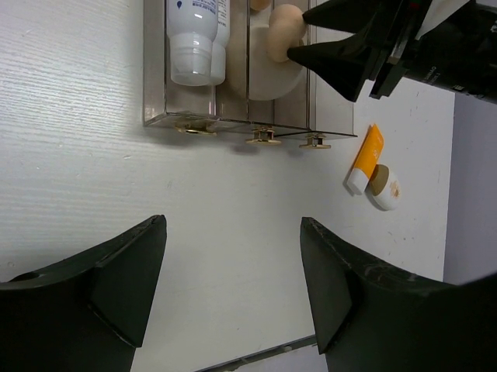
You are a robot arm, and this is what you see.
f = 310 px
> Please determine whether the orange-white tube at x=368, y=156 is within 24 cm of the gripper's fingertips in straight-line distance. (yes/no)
no
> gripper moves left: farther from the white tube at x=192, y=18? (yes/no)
no
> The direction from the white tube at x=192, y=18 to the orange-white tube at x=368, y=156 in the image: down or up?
down
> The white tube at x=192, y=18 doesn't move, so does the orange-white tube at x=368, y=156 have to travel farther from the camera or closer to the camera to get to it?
closer
